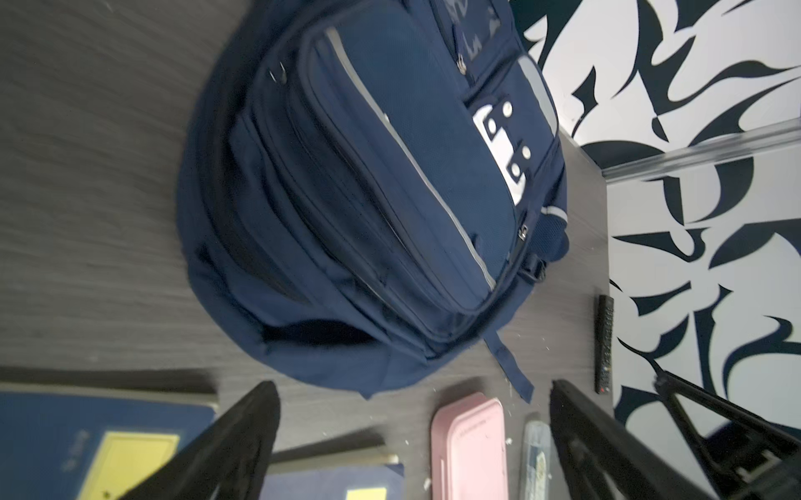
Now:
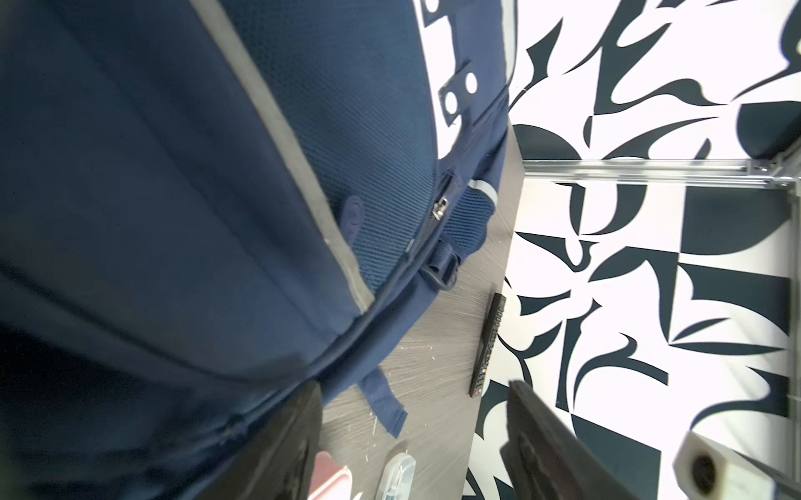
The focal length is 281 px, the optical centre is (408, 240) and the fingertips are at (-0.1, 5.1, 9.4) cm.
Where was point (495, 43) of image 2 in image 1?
[538, 120]
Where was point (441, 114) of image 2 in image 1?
[511, 179]
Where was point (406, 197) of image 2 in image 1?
[501, 231]
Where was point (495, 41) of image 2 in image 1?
[538, 119]
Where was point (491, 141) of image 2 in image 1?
[552, 177]
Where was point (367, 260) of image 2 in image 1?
[489, 264]
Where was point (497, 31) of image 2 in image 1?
[537, 113]
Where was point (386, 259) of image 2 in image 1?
[498, 264]
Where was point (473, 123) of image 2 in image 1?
[533, 175]
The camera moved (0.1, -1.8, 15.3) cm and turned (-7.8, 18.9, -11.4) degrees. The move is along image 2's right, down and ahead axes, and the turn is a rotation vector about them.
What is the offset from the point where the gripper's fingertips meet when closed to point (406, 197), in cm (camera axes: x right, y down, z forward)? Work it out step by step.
In image 1: (501, 231)
Lens distortion: small
Without the rotation = (501, 231) rotated by (7.8, -18.9, 11.4) degrees = (410, 203)
Shift in y = 203 - 197 = 6 px, too small to triangulate
Depth by eye: about 14.2 cm
Right of the camera: about -0.1 cm
Down from the camera: about -2.0 cm
Offset = (right, down, depth) - fingertips = (-0.1, -2.0, 14.2) - (-0.1, 5.1, 9.4) = (0.0, -7.1, 4.8) cm
Between the fingers? no
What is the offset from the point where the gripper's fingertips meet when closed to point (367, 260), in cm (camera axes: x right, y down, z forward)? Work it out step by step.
In image 1: (489, 264)
Lens distortion: small, but non-square pixels can throw off triangulation
Depth by eye: about 12.4 cm
Right of the camera = (x - centre x) * depth / focal length = (367 - 408) * 12.4 / 281 = -1.8 cm
Down from the camera = (y - centre y) * depth / focal length = (260 - 240) * 12.4 / 281 = 0.9 cm
Offset = (right, down, depth) - fingertips = (-1.8, 0.9, 12.4) - (-0.1, 5.1, 9.4) = (-1.7, -4.2, 3.0) cm
Between the fingers? no
